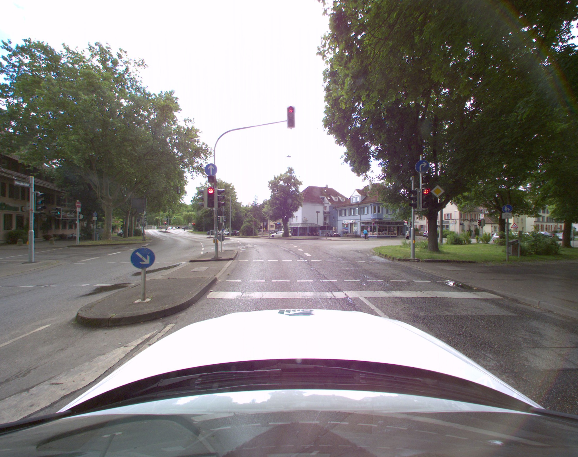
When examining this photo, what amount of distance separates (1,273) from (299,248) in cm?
1428

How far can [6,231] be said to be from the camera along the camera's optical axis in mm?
21070

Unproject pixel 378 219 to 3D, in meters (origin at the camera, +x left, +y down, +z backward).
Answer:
(-17.19, -1.57, -43.21)

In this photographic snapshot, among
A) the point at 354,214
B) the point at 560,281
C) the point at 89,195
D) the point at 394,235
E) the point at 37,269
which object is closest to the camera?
the point at 560,281

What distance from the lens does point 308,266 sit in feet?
28.3

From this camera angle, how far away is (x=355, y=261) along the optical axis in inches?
398

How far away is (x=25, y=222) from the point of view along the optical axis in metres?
23.5

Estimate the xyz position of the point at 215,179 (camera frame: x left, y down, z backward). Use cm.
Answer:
(382, -234, -1066)

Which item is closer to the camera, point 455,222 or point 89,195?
point 89,195

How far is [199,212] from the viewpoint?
73.0 metres

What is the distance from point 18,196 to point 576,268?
4297cm

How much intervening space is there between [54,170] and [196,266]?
1224 inches

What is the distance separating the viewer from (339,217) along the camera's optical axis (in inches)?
2130

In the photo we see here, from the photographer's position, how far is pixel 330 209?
6073 cm

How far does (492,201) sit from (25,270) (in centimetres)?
3521

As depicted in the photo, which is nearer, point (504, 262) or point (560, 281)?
point (560, 281)

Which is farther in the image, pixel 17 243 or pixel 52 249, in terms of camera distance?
pixel 17 243

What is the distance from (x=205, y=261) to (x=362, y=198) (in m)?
42.9

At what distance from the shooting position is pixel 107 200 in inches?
893

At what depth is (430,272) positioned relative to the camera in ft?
25.5

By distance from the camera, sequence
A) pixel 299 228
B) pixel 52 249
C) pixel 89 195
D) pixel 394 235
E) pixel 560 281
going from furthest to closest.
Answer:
pixel 299 228, pixel 394 235, pixel 89 195, pixel 52 249, pixel 560 281

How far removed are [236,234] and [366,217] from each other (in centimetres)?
3068

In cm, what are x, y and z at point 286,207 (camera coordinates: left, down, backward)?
(119, -339, -3742)
